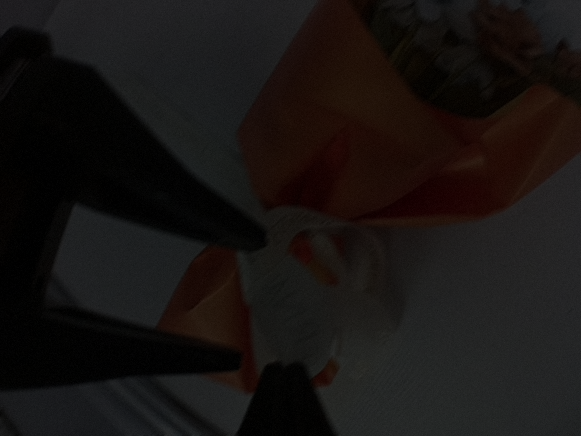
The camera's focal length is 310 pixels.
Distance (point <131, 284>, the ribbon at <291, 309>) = 10 inches.
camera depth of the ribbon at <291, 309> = 4 inches.
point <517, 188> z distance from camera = 6 inches.
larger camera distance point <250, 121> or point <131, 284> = Point <131, 284>.
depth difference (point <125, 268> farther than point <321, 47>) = 8 inches.
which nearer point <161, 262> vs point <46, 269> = Point <46, 269>.
